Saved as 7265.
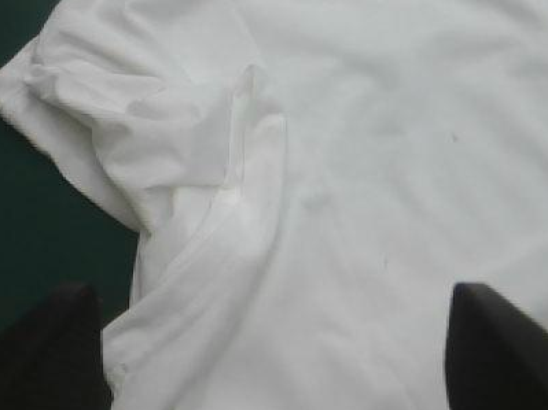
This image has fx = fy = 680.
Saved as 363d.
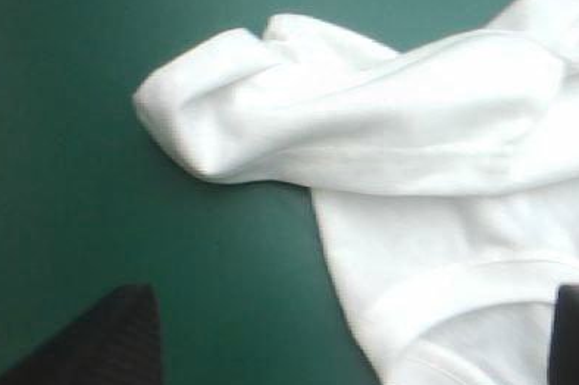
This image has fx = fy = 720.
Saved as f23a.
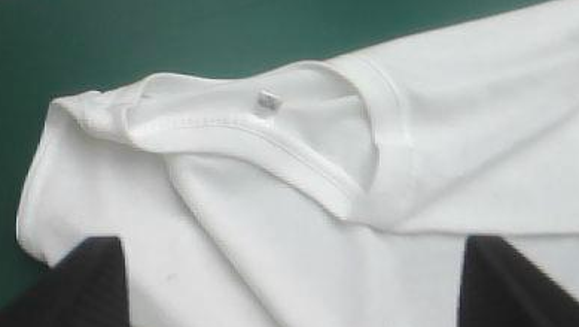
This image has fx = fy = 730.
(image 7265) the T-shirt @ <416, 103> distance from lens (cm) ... 32.0
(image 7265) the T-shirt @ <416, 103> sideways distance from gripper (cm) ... 6.8 to the right
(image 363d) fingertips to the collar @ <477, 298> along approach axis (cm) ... 18.2
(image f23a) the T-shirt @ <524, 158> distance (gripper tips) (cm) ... 35.8
